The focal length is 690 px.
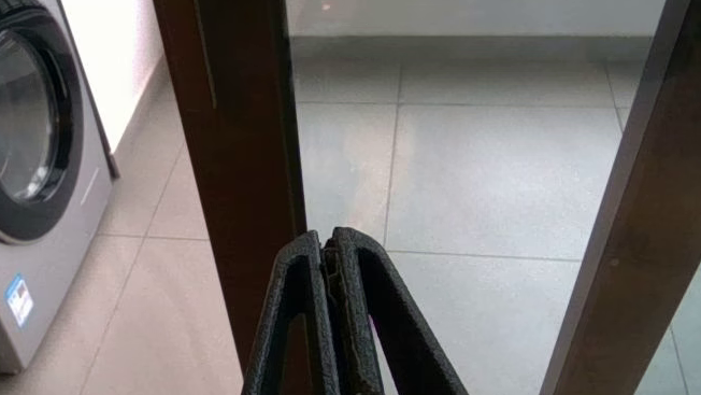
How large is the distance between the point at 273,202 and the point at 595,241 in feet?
0.94

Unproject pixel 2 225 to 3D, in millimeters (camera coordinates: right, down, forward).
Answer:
(-663, 49, 1244)

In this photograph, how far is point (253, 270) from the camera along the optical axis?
64.2 centimetres

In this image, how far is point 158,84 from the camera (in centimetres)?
215.9

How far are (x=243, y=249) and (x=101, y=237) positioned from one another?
123.6 cm

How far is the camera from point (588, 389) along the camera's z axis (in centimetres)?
78.0

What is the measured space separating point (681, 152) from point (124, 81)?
1.67 metres

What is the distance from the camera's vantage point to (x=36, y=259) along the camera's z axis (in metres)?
1.41

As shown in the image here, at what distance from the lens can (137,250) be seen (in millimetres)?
1694

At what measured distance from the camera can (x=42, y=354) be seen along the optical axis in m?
1.47

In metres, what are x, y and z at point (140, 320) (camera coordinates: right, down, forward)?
(-0.493, 0.279, 1.537)

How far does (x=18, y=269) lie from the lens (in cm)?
134.1

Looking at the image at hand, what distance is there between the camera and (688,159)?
565 millimetres

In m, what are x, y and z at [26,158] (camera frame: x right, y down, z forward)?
(-0.680, -0.084, 1.386)

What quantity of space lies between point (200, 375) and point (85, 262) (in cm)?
47.5

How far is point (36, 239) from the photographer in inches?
54.82
